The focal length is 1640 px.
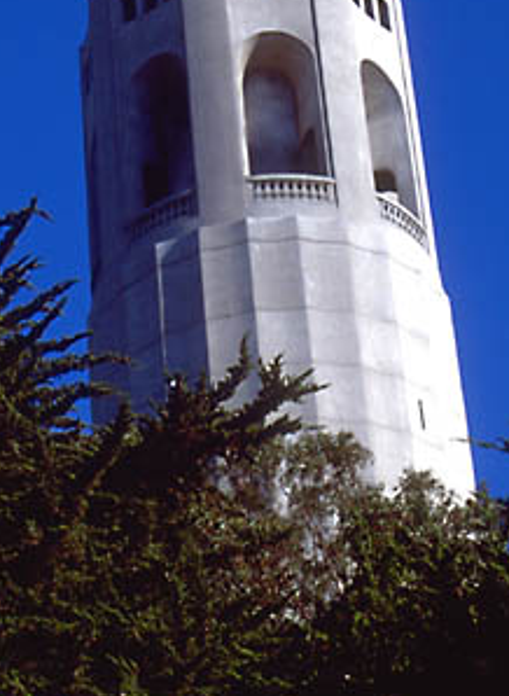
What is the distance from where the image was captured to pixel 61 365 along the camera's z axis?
22118 millimetres

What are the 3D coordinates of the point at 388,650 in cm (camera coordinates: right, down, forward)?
(126, 283, 1567)

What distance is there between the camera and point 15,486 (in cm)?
1740

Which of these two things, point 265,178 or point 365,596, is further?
point 265,178

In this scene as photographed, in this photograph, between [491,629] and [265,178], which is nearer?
[491,629]

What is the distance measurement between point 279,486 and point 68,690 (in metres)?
10.7

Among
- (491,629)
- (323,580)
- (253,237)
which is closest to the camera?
(491,629)

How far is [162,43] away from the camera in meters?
42.0

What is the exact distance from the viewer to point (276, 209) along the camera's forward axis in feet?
129

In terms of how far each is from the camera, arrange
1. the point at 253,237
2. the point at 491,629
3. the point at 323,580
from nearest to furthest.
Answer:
the point at 491,629, the point at 323,580, the point at 253,237

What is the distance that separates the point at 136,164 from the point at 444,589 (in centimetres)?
2735

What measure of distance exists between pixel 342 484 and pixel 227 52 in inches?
678

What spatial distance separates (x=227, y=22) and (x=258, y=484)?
1908cm

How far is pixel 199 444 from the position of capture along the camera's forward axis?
1842 centimetres

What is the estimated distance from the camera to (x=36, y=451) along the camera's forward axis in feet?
58.9

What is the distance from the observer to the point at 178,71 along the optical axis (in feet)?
141

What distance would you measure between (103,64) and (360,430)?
1315cm

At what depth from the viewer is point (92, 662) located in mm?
16307

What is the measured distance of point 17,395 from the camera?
19.3 metres

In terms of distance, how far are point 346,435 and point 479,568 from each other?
11997mm

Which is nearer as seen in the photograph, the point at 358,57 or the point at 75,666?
the point at 75,666

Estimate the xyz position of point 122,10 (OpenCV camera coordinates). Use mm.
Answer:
(-3551, -9066, 43497)

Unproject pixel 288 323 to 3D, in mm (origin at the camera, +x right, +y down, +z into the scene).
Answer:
(780, -568, 37839)
